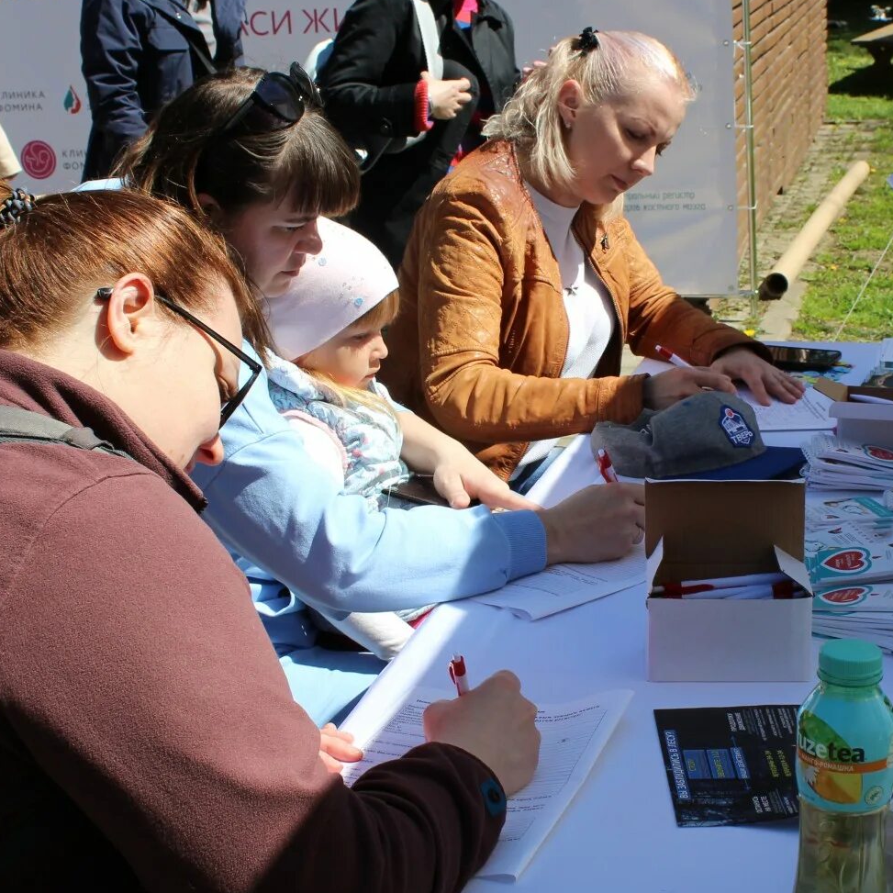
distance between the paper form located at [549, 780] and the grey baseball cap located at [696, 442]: 0.6 m
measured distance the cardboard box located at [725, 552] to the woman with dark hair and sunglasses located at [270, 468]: 0.4 m
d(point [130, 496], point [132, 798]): 0.2 m
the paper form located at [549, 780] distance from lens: 1.7 m
